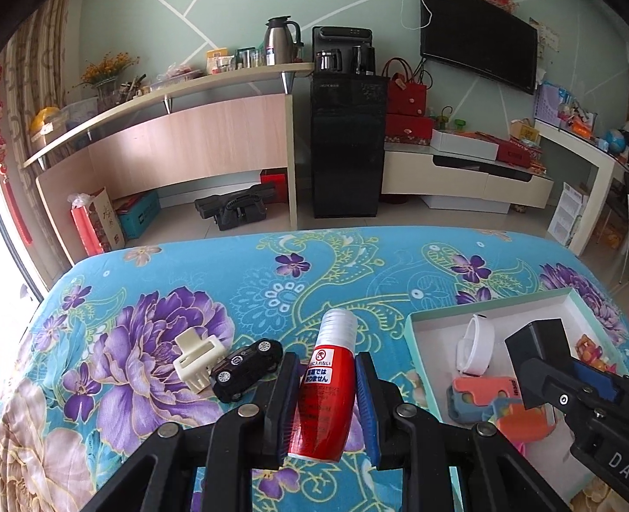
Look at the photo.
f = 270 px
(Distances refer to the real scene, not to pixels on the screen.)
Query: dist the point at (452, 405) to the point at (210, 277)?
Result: Approximately 30.8 cm.
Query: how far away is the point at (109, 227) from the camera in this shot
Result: 107.0 cm, roughly.
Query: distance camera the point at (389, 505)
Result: Looks like 12.3 cm.
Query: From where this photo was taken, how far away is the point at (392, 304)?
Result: Roughly 28.4 cm from the viewpoint.
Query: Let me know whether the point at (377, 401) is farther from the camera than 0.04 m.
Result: yes
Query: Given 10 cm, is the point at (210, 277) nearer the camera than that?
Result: no
